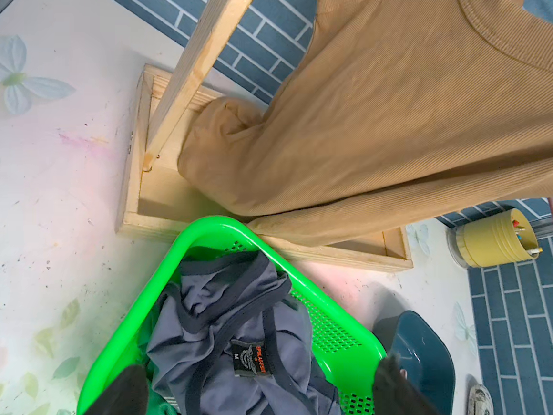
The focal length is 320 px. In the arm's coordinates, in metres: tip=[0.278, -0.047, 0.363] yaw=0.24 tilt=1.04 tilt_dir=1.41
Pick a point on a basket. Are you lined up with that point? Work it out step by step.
Basket: at (202, 226)
Spot straight below the gripper: (101, 359)
Gap right in the picture ≈ 0.087 m
Gap up in the picture ≈ 0.131 m
Picture right, in the arm's axes = (cos(yaw), sin(yaw)) = (cos(0.24), sin(0.24)) = (0.971, 0.238)
Picture up, in the arm's axes = (-sin(yaw), cos(yaw)) = (-0.238, 0.971)
Move = gap right · picture right + gap up · picture up = 0.087 · (0.971, 0.238) + 0.131 · (-0.238, 0.971) = (0.053, 0.148) m
New position = tip + move = (0.278, -0.047) + (0.053, 0.148) = (0.331, 0.101) m
Length of the move = √(0.053² + 0.148²) = 0.157 m
Lined up (within 0.02 m)? 0.157 ≥ 0.02, so no
